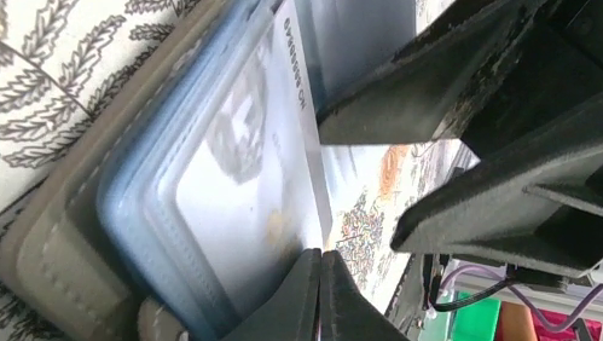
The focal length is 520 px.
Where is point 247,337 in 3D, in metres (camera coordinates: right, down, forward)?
(-0.009, 0.027, 0.083)

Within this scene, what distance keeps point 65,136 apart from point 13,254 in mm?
18

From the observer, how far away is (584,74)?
6.35 inches

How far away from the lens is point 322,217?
15.5cm

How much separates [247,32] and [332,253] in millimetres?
64

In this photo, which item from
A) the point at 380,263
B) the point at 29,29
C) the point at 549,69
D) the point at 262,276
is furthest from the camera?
the point at 380,263

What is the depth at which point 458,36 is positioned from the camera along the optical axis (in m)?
0.143

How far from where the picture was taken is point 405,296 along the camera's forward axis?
38.8 cm

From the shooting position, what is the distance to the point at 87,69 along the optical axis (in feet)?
0.249

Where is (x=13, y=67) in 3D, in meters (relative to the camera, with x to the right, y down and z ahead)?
(-0.035, -0.013, 0.065)

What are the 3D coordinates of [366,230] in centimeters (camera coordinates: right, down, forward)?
(3.1, 2.9, 24.6)

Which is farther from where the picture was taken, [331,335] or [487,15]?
[487,15]

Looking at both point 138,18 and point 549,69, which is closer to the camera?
point 138,18

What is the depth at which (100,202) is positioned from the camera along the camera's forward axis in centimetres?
7.2

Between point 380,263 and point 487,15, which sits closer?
point 487,15

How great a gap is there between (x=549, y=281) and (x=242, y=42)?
0.471 metres

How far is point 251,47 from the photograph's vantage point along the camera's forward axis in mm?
100

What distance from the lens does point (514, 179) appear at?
121 mm

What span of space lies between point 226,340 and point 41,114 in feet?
0.140

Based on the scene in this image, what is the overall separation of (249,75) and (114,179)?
0.121 feet

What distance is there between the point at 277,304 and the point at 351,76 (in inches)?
3.28

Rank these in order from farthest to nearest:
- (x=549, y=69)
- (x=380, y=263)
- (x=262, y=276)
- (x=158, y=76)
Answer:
1. (x=380, y=263)
2. (x=549, y=69)
3. (x=262, y=276)
4. (x=158, y=76)

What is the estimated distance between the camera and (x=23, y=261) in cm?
6.6
